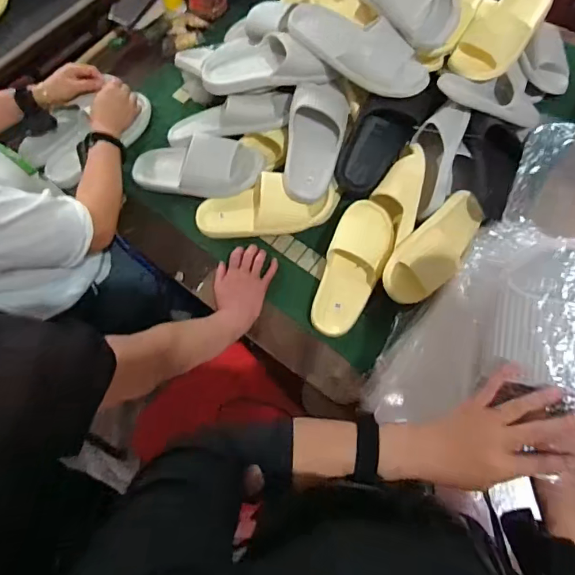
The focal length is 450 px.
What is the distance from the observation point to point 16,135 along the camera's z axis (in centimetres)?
92.3

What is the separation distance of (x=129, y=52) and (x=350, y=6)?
528 mm

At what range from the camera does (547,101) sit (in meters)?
0.830

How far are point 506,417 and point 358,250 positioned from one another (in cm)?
38.1

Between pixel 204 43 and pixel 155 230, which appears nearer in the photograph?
pixel 155 230

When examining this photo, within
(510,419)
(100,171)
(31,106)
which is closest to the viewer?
(510,419)

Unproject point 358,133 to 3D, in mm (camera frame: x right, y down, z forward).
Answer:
(131, -282, 783)

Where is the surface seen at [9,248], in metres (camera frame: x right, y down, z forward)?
(-0.396, -0.062, 0.688)

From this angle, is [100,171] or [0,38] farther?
[0,38]

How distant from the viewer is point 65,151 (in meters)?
0.942

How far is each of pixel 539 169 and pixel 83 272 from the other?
80.9 cm

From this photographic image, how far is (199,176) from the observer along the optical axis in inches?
32.66

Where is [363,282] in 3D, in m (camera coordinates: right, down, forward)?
(0.132, -0.014, 0.756)

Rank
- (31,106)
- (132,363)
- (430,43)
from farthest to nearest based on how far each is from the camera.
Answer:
(31,106) → (430,43) → (132,363)

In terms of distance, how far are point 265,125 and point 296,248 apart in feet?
0.799

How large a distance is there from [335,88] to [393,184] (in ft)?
0.748

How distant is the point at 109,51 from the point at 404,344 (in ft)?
3.025

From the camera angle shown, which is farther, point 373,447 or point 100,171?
point 100,171

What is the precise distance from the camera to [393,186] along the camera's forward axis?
752mm

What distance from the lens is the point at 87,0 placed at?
0.985 meters

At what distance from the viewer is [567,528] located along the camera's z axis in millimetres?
413

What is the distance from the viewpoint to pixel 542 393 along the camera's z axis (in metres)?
0.424

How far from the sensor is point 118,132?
0.897 meters
